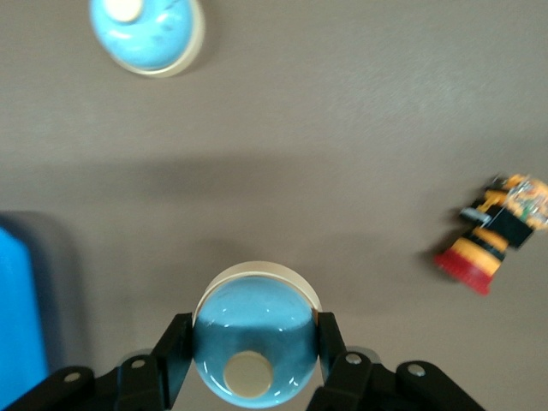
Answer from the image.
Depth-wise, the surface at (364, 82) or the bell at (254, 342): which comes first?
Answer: bell at (254, 342)
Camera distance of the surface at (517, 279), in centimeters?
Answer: 23.7
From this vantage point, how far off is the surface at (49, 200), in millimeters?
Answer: 247
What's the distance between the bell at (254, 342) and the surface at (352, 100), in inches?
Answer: 6.4
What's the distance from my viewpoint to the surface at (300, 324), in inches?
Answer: 5.5
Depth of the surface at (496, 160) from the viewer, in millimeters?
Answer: 221
